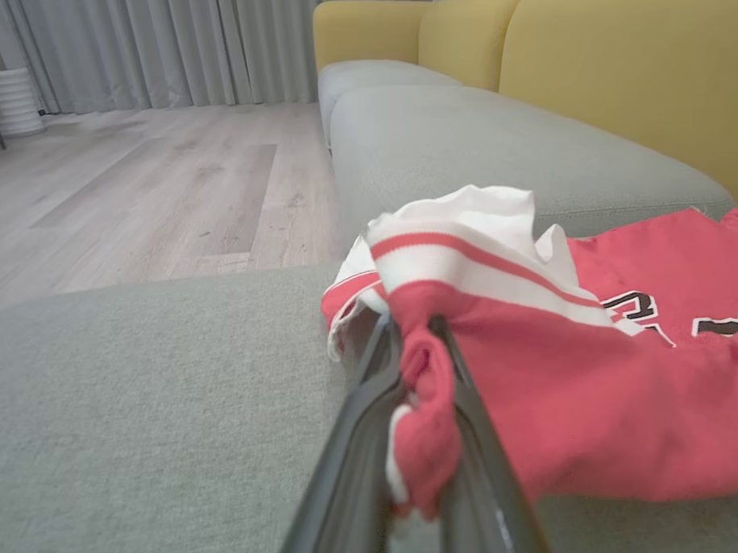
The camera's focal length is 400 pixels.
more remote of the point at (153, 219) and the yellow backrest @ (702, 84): the point at (153, 219)
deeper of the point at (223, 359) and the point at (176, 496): the point at (223, 359)
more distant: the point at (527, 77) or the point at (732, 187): the point at (527, 77)
